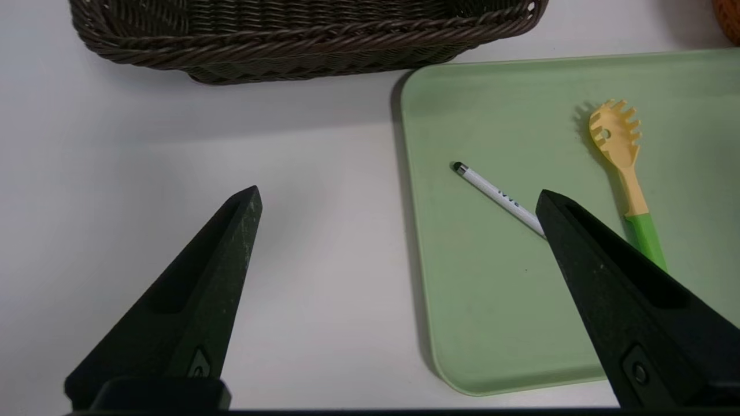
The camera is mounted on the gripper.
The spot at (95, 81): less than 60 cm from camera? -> yes
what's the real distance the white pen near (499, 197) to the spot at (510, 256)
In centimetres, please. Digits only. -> 4.8
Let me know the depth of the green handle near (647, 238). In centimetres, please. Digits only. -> 30.0
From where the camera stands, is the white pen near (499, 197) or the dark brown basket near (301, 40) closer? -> dark brown basket
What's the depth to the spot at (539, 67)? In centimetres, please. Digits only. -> 33.5
